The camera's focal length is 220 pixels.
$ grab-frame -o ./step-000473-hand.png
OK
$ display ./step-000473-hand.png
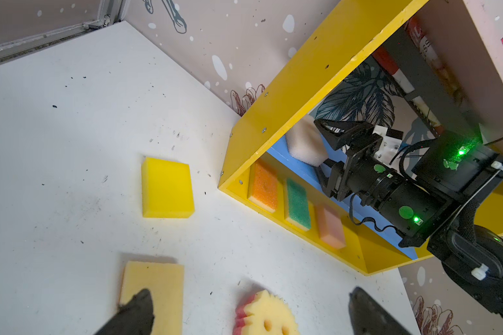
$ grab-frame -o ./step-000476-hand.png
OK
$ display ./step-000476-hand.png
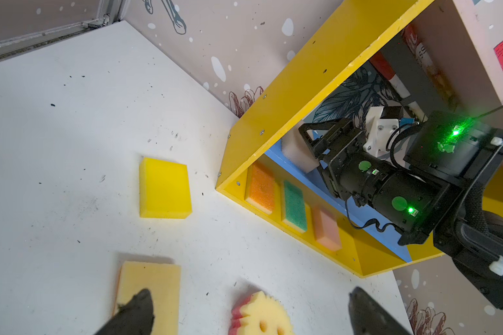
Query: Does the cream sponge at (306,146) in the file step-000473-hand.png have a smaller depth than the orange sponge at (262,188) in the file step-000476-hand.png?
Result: yes
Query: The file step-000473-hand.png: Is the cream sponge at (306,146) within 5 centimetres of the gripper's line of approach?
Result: no
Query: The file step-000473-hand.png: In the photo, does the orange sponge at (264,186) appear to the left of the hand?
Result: no
